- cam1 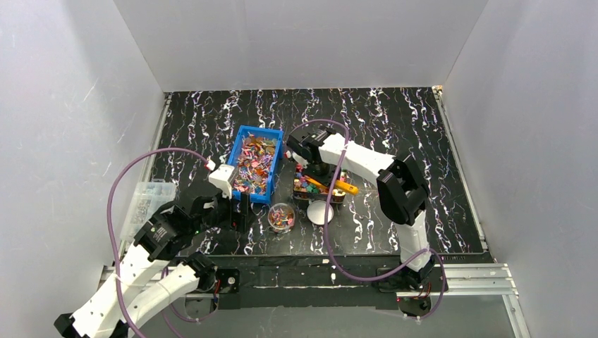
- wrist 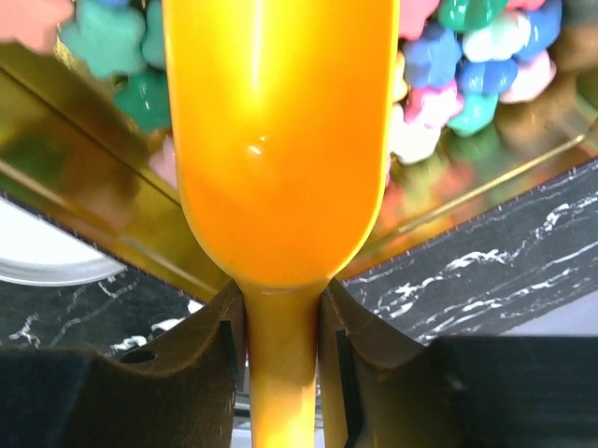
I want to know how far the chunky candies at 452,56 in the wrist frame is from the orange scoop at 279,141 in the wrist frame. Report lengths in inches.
2.7
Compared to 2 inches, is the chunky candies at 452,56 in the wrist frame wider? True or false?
false
